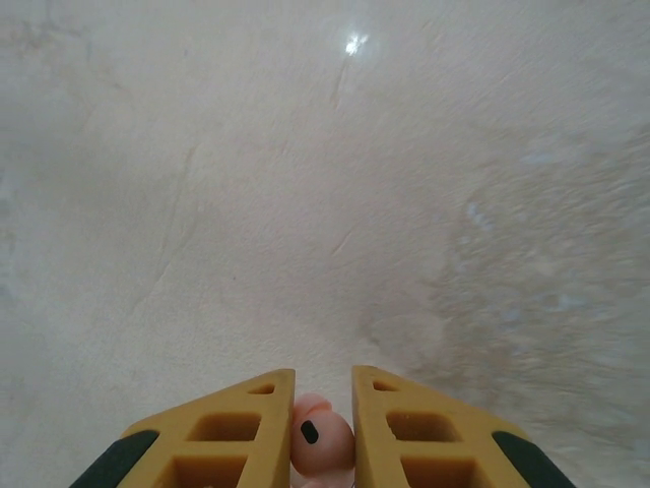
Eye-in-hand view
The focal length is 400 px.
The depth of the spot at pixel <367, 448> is 6.1 cm.
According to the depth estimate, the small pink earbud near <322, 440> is 8.6 cm from the camera.
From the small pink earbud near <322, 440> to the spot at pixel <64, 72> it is 25.8 cm.
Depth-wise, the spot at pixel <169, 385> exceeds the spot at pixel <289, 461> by 9.0 cm.
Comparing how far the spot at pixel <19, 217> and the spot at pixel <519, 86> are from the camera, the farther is the spot at pixel <19, 217>.
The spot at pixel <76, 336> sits 19.4 cm from the camera.
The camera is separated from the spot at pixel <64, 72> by 23.4 cm.
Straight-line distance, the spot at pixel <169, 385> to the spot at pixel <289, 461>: 10.9 cm.
